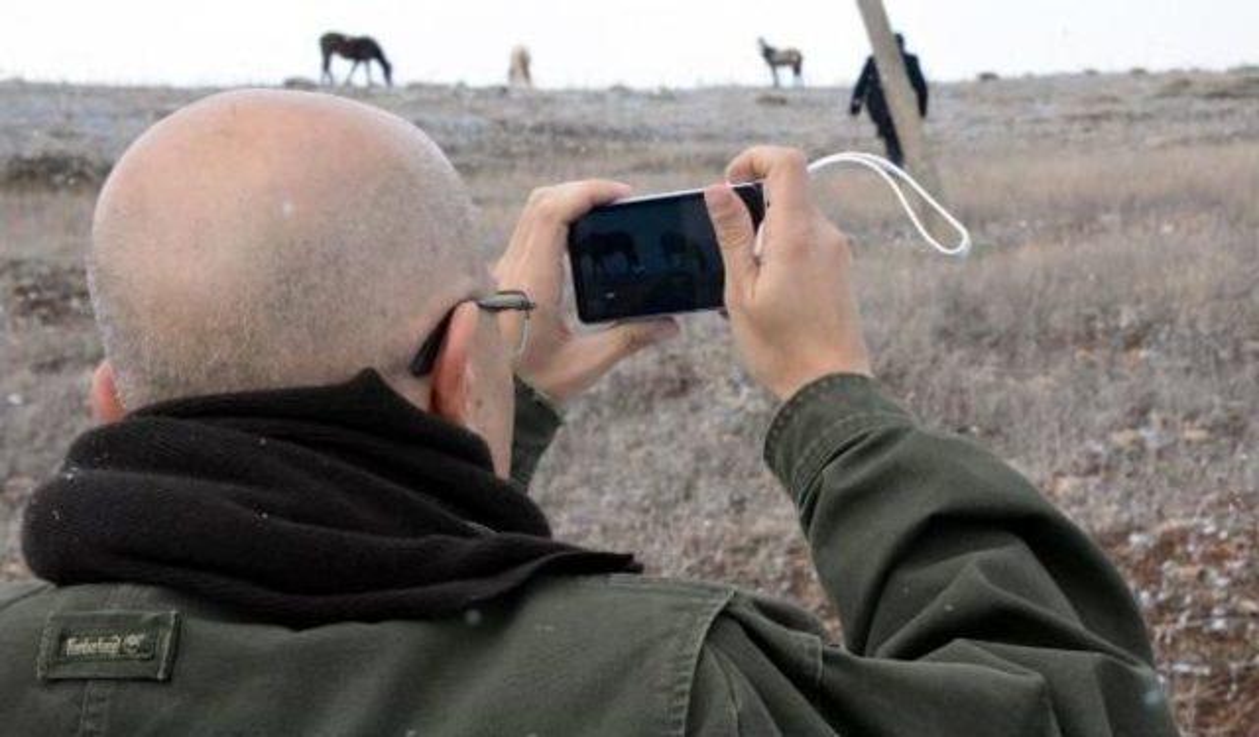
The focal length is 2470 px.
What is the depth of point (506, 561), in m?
1.090
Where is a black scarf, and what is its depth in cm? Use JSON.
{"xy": [299, 508], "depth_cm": 107.5}
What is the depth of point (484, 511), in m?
1.147
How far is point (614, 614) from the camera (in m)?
1.070
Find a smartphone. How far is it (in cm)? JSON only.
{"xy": [650, 256], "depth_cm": 145.6}
